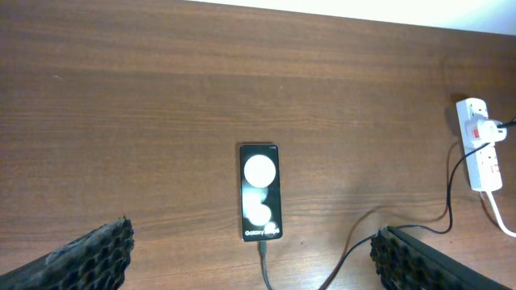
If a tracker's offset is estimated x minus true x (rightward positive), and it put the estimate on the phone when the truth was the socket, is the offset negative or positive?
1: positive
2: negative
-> 2
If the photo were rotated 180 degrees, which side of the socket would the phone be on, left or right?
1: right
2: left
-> 1
